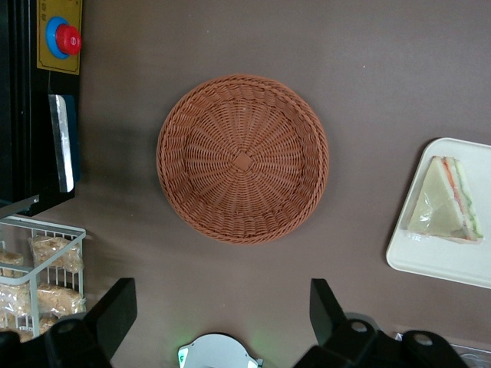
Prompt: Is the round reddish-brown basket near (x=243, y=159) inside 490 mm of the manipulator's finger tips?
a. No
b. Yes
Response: b.

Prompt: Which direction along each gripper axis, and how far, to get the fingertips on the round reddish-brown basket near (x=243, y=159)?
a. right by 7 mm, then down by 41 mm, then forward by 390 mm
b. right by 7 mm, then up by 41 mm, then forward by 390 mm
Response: b.

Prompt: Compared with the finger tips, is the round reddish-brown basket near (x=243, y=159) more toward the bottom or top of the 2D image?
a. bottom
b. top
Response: b.

